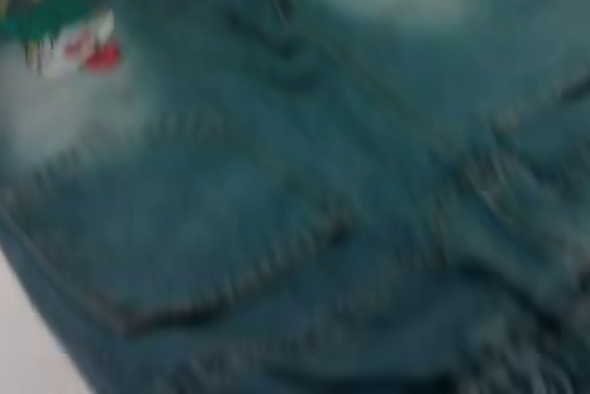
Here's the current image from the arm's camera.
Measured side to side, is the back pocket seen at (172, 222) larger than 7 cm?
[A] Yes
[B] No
[A]
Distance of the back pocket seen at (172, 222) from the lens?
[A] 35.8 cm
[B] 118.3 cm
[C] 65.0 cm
[A]
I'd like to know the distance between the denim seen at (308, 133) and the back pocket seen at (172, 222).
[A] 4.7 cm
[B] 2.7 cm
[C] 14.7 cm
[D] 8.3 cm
[D]
